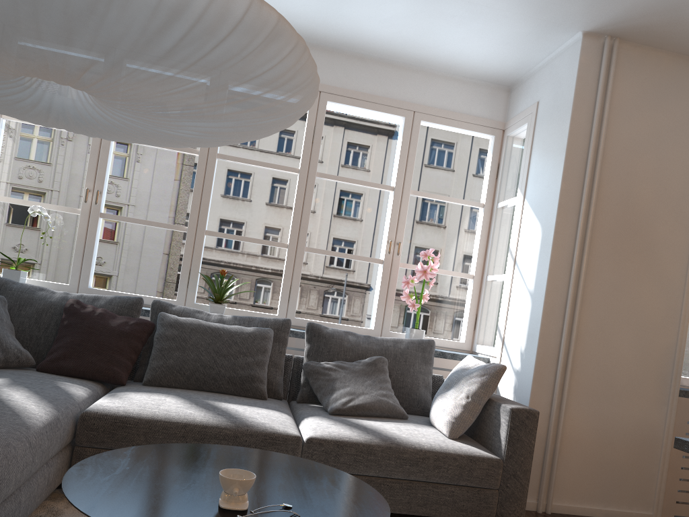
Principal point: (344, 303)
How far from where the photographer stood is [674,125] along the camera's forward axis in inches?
141

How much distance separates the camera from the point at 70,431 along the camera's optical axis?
2.45 m

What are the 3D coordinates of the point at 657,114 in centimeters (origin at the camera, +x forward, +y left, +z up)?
(355, -186, 112)

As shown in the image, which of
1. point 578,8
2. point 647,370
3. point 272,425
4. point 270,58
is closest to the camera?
point 270,58

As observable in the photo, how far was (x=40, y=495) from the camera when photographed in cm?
216

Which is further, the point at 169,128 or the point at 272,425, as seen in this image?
the point at 272,425

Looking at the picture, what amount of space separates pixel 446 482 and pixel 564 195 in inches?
71.0

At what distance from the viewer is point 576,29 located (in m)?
3.44

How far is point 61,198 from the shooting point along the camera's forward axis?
57199 millimetres

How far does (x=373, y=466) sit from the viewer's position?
269 cm

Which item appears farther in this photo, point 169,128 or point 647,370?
point 647,370

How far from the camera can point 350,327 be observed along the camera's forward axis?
422 cm

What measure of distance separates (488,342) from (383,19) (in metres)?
26.1

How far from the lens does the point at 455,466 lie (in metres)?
2.75

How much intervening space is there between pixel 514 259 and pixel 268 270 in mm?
55291

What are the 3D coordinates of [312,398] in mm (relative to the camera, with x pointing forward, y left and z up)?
(3416, 184, -549)

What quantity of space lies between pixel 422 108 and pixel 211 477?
337 centimetres

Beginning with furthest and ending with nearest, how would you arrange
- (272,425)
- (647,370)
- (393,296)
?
(393,296)
(647,370)
(272,425)

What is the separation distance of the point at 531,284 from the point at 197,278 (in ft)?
7.15

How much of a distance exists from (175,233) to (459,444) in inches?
2285

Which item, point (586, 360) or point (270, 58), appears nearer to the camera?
point (270, 58)

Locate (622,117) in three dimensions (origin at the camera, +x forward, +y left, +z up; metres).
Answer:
(3.51, -1.64, 1.10)

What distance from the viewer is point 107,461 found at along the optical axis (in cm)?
164
